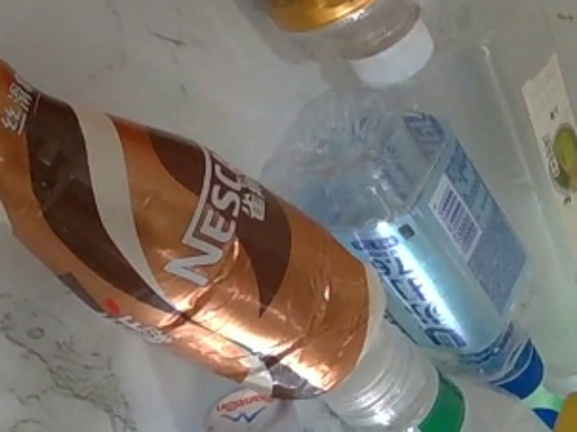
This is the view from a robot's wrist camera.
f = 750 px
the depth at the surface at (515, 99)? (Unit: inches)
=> around 12 inches
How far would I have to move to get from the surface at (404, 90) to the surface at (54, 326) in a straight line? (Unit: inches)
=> around 6 inches
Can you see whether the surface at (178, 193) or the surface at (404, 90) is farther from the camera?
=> the surface at (404, 90)
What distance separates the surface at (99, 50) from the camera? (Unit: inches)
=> around 9 inches
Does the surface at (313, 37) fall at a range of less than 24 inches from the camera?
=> yep
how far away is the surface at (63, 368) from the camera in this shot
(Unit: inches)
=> around 9 inches
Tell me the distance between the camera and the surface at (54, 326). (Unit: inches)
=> around 9 inches
